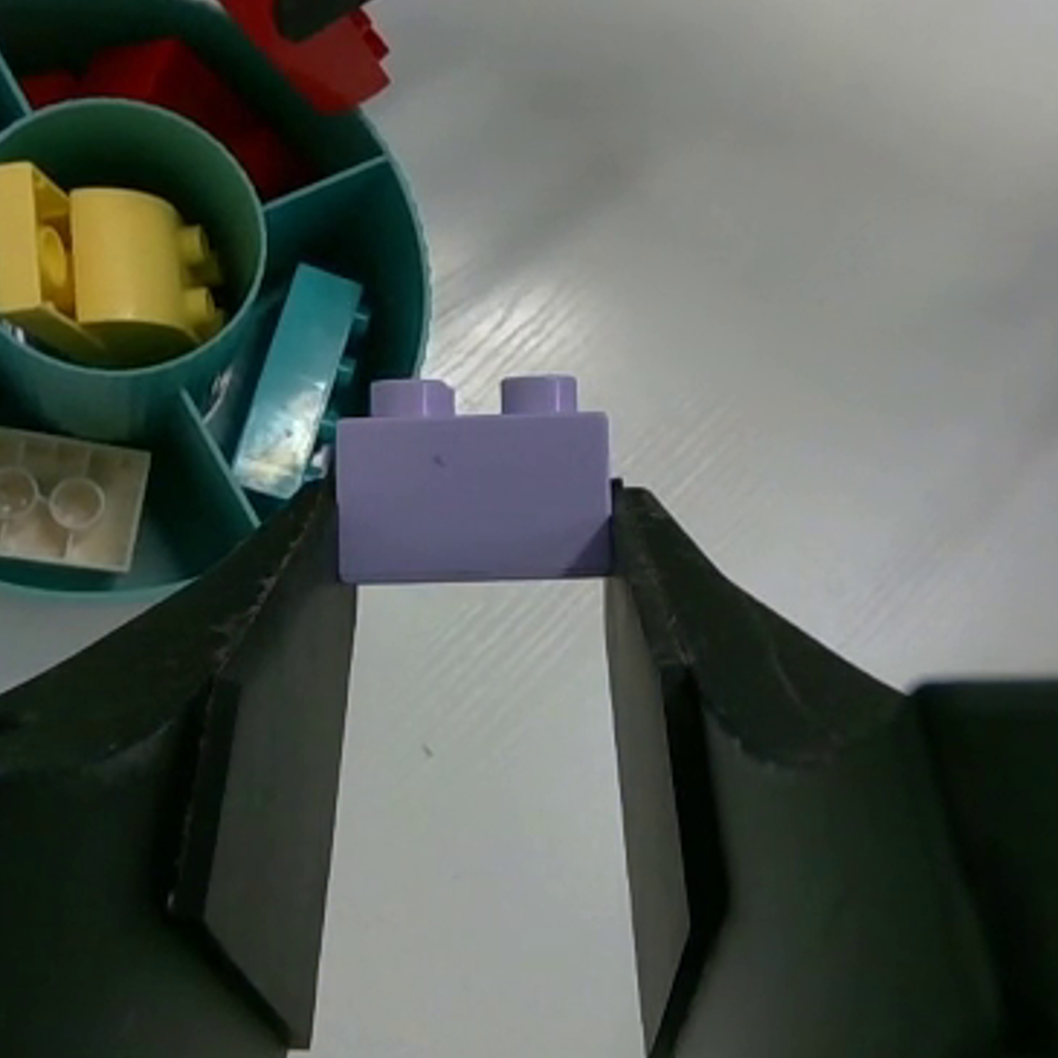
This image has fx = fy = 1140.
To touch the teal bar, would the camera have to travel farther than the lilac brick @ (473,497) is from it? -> yes
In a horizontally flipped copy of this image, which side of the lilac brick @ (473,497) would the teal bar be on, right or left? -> right
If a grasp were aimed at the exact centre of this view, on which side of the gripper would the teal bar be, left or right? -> left
